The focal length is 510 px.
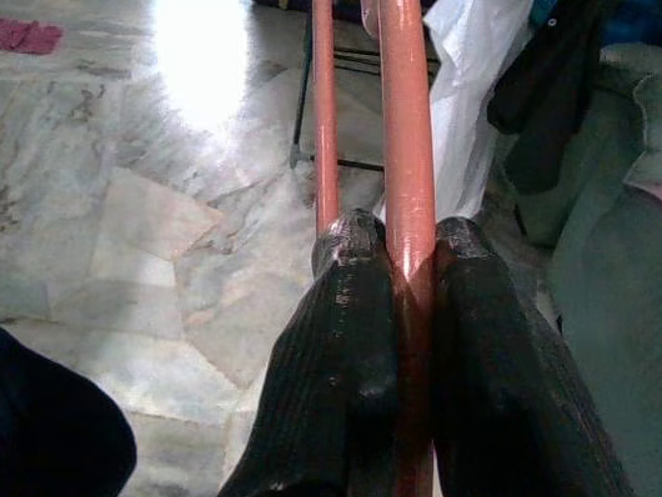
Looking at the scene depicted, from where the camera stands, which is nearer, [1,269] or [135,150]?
[1,269]

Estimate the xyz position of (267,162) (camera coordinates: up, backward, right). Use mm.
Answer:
(229, -1350, -166)

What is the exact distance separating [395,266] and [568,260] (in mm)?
1037

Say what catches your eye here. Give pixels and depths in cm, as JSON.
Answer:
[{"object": "pink bar", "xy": [407, 180], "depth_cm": 8.9}]

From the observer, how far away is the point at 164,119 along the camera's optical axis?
142.0 cm

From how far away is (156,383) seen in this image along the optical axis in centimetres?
85.7

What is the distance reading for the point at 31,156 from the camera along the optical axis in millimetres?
1213

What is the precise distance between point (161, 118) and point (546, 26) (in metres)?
1.036

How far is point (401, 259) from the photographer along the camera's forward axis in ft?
0.273

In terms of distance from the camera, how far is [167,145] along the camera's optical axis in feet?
4.384

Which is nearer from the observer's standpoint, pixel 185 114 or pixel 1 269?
pixel 1 269

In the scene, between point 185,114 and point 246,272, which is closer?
point 246,272

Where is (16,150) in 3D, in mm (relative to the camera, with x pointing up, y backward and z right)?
(233, -1219, -739)

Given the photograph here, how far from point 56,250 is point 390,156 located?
107.9cm

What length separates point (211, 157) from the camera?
1328 mm

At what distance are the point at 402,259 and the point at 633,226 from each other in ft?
2.780

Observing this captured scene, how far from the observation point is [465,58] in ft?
2.646

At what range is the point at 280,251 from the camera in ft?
3.660
